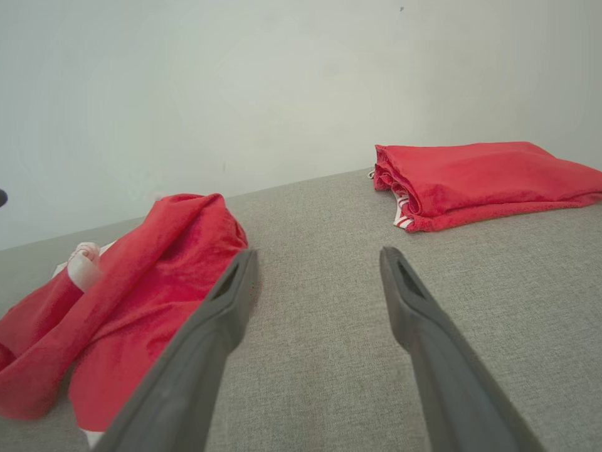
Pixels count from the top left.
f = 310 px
The photo places the surface at (523, 382) at a depth of 150 mm.
The distance from the camera to the surface at (237, 319) comes out to 86 mm.
When the surface at (501, 180) and the surface at (108, 378) are compared by camera distance, the farther is the surface at (501, 180).
With the surface at (524, 341) set to zero depth, the surface at (16, 316) sits at 44 mm.
Seen from the camera, the surface at (350, 214) lies at a depth of 328 mm.
